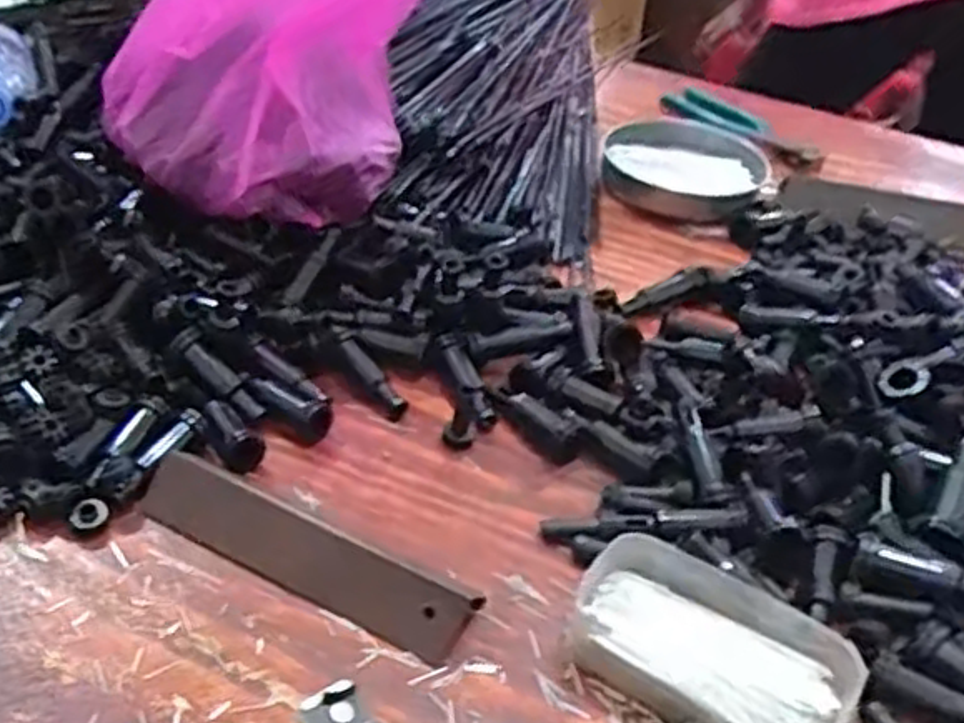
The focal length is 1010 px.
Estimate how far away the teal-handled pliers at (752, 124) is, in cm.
94.8
